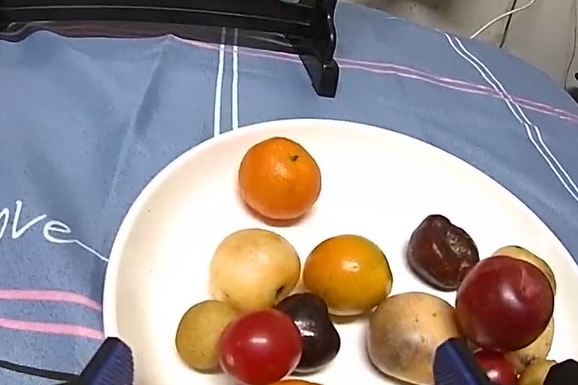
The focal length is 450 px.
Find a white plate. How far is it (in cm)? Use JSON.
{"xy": [384, 182], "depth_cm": 27.3}
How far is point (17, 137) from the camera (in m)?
0.25
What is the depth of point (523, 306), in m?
0.15
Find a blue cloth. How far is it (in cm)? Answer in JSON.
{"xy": [37, 155], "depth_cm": 23.7}
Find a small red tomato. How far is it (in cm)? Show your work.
Location: (259, 349)
Opposite edges: (219, 353), (301, 342)
Apparent size = √((301 - 219)² + (353 - 342)²) = 83 px
Physical size ≈ 2.8 cm
Depth = focal length × physical size / apparent size = 450 × 2.8 / 83 = 15.2 cm
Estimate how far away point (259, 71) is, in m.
0.39
